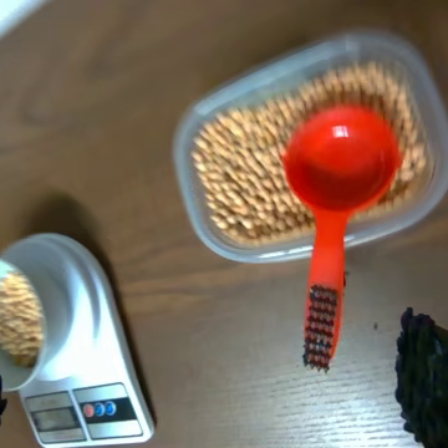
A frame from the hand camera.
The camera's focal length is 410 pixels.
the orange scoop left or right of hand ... right
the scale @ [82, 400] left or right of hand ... left
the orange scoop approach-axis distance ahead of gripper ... 175 millimeters
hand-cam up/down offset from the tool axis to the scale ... down by 259 millimeters
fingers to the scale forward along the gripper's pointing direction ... 220 millimeters
